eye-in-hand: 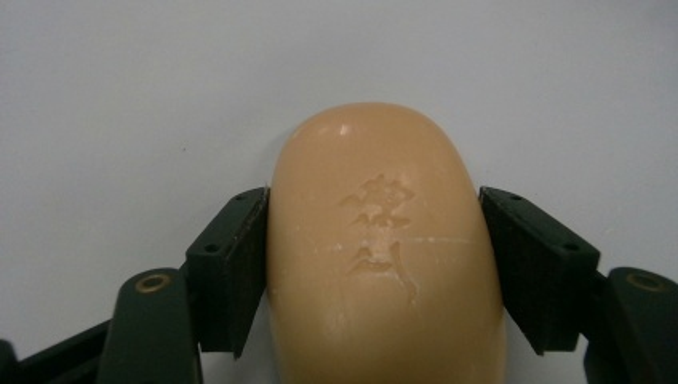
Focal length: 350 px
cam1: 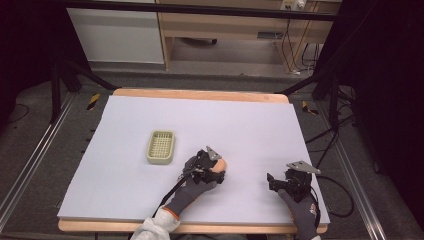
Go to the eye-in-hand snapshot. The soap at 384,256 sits 7 centimeters from the camera.
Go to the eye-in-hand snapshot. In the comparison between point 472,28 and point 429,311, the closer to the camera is point 429,311.
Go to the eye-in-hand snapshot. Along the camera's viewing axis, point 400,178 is 8 centimeters out.
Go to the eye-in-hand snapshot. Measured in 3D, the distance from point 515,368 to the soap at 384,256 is 5 centimeters.
